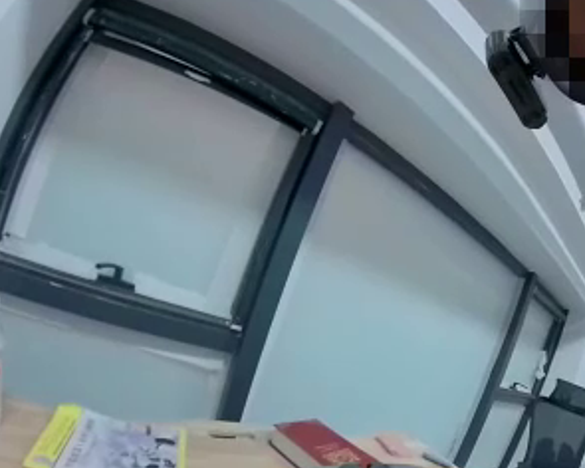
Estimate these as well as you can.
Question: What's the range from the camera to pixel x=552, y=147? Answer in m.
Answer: Roughly 1.02 metres.

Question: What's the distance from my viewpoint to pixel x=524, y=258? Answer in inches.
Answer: I'd say 63 inches.

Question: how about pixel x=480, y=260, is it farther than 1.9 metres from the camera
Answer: no

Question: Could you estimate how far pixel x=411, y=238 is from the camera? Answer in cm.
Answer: Roughly 134 centimetres.

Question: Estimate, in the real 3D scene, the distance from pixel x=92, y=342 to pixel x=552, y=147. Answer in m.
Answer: About 1.89 metres apart.

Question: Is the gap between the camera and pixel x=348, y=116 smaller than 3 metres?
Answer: yes

